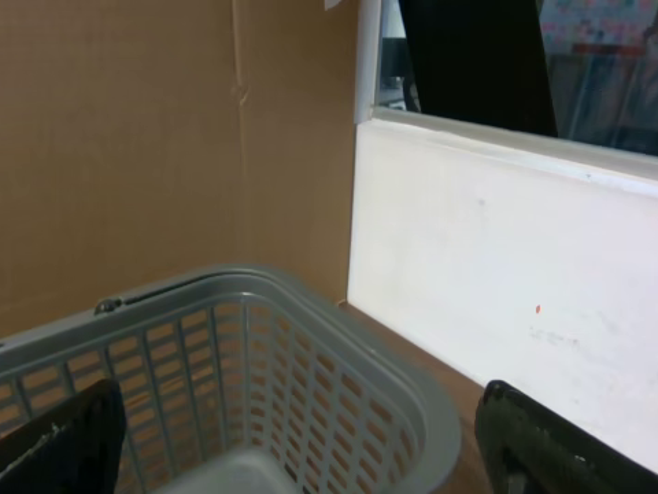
the spot at pixel (411, 195) depth from viewpoint - 71.0 cm.
the spot at pixel (650, 121) depth value - 50.1 cm.
the spot at pixel (476, 92) camera range - 62.7 cm.
camera-to-spot at pixel (509, 180) distance - 59.1 cm.
the spot at pixel (257, 117) z-depth - 60.8 cm.
